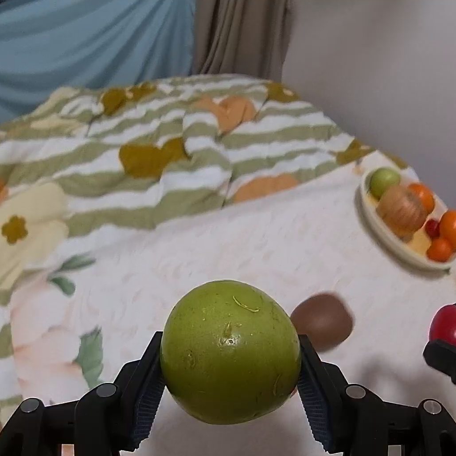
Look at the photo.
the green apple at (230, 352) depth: 8 cm.
